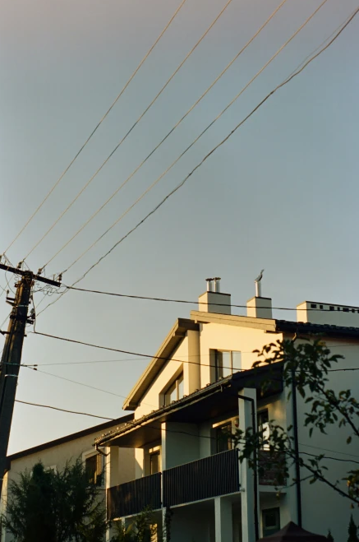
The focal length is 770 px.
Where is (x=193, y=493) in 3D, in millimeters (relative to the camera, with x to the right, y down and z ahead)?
(413, 6570, 22883)

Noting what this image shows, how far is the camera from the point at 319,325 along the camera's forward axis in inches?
888

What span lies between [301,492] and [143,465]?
35.1 feet

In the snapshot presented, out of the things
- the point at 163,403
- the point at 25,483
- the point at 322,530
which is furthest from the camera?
the point at 163,403

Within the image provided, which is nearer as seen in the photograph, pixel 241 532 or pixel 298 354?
pixel 298 354

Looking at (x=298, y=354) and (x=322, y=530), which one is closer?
(x=298, y=354)

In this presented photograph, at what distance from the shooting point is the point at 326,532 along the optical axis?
20.8 meters

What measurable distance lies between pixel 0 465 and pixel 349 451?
381 inches

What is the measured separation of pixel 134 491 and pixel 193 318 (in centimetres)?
633

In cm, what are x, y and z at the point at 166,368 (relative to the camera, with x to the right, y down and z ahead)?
(-50, 370, 2922)

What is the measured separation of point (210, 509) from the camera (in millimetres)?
24931

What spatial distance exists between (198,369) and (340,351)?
230 inches

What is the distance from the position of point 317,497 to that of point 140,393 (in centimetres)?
1171

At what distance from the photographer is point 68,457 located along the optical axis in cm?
3570

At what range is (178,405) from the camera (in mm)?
23858

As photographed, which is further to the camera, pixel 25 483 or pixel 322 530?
pixel 25 483

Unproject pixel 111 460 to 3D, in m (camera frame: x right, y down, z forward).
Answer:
(-2.70, 7.53, 30.61)

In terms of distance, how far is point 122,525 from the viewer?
24075 millimetres

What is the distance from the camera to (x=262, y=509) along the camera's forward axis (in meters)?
22.2

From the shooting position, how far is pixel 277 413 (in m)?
21.7

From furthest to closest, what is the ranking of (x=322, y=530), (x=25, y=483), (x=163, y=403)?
(x=163, y=403), (x=25, y=483), (x=322, y=530)

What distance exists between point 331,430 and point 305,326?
300cm

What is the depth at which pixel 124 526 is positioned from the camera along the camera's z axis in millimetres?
25697
